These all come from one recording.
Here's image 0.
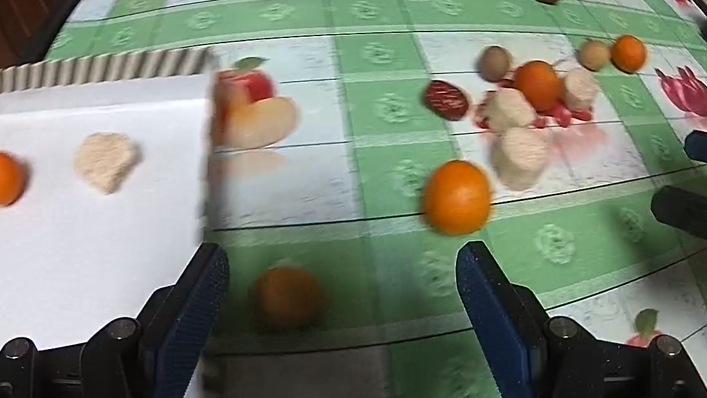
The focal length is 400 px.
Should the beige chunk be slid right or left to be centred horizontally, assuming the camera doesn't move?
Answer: left
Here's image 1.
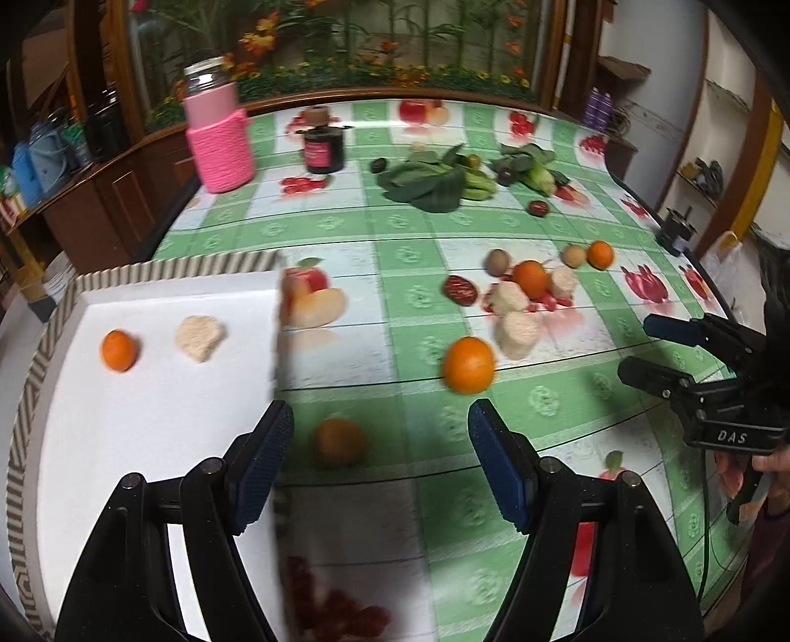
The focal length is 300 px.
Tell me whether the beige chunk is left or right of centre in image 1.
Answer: right
